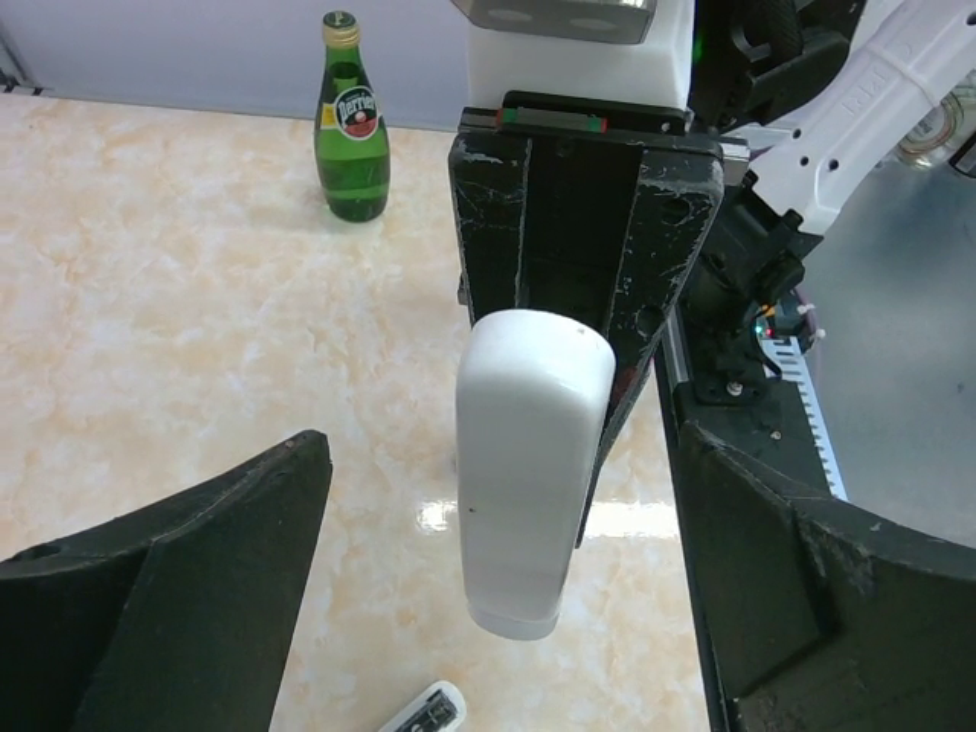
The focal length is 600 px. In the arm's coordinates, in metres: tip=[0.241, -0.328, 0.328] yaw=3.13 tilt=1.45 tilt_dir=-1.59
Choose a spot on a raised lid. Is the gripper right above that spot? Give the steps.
Raised lid: pixel (526, 458)
Going straight down, the gripper lands at: (471, 639)
Error right in the picture ≈ 0.003 m
Error up in the picture ≈ -0.018 m (measured parallel to the ground, though from here the point appears above the landing spot)
Picture right, in the arm's axes = (cos(yaw), sin(yaw)) = (cos(3.13), sin(3.13)) = (-1.000, 0.012)
Picture up, in the arm's axes = (-sin(yaw), cos(yaw)) = (-0.012, -1.000)
Move = error right × picture right + error up × picture up = 0.003 × (-1.000, 0.012) + (-0.018) × (-0.012, -1.000) = (-0.003, 0.018) m
Goal = tip + move = (0.241, -0.328) + (-0.003, 0.018) = (0.238, -0.310) m
Distance to move = √((-0.003)² + 0.018²) = 0.018 m
Lined up (within 0.02 m)? 0.018 < 0.02, so yes
